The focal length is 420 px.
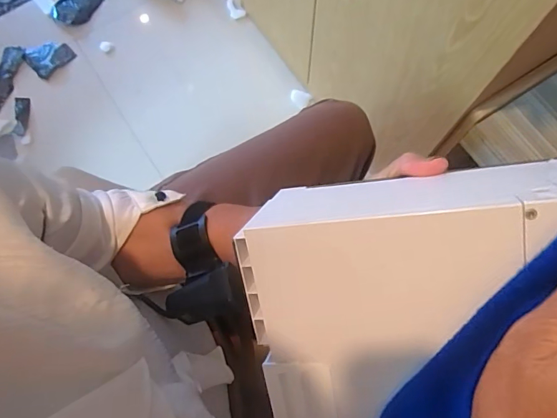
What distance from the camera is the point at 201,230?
364 mm

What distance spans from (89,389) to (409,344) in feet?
0.597

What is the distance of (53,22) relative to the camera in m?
1.215

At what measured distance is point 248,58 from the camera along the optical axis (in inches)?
47.42

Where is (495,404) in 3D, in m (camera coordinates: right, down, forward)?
(0.095, 0.086, 0.184)

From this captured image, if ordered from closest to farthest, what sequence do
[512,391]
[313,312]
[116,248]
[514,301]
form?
[512,391], [514,301], [313,312], [116,248]

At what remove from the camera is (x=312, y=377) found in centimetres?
26.3

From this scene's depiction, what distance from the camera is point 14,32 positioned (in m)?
1.198

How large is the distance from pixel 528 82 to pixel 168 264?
56.9 cm

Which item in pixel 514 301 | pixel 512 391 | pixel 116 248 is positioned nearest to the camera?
pixel 512 391

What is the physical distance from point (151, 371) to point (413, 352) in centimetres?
16.4

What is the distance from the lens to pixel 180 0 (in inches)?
50.84

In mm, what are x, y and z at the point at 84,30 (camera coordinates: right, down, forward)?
(-559, -513, 1208)

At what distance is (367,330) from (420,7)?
485 millimetres

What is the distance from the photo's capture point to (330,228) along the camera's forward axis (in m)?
0.231

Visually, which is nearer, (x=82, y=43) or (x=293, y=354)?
(x=293, y=354)

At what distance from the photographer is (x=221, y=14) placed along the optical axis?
1233 mm

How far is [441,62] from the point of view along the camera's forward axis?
0.580 meters

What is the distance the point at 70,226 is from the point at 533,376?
301mm

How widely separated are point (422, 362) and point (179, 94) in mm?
1115

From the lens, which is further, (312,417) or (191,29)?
(191,29)

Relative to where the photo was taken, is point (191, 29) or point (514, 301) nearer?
point (514, 301)

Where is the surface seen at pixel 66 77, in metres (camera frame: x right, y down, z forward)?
(-0.601, -0.374, 1.188)
